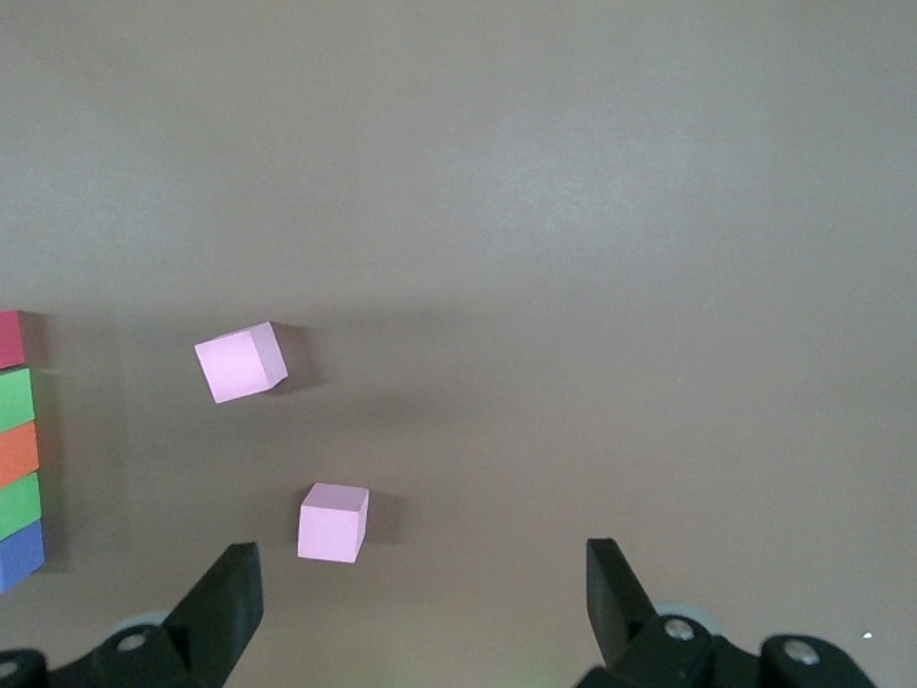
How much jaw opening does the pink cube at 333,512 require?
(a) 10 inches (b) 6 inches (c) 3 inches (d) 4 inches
c
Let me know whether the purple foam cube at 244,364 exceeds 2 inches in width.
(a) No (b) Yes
b
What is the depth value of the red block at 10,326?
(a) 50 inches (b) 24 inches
b
